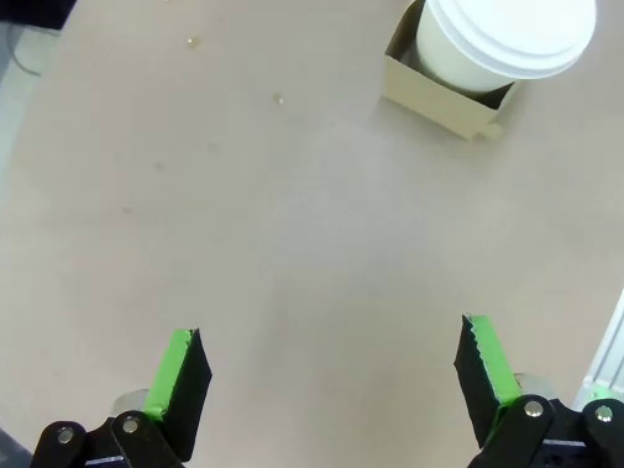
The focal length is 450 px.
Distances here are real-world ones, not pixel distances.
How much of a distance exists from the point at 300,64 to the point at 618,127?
29.2 cm

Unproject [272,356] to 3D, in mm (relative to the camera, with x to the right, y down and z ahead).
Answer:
(-34, 104, 370)

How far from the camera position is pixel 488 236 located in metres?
0.347

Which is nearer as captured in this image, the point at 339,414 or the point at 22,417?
the point at 339,414

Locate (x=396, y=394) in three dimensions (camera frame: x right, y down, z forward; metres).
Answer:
(0.070, 0.136, 0.358)

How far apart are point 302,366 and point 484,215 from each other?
196mm

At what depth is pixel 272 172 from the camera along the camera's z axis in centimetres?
36.6

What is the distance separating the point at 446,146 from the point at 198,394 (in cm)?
29.0

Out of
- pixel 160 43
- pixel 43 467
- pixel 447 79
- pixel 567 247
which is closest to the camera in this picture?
pixel 43 467

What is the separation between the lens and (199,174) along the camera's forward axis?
1.227ft

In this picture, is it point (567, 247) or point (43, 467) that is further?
point (567, 247)

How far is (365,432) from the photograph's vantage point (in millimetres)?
362

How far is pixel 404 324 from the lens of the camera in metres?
0.356

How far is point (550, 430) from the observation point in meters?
0.091

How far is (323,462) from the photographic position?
1.203ft

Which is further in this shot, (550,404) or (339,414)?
(339,414)

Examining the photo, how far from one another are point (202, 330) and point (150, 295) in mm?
57

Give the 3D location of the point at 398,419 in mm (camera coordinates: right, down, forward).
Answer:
(73, 160, 358)

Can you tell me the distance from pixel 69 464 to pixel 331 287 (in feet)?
0.954

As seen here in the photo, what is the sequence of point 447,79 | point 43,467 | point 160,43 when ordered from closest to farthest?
point 43,467 → point 447,79 → point 160,43

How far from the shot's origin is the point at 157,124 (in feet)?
1.240

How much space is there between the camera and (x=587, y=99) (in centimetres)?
33.2

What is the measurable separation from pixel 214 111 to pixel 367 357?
0.805 feet
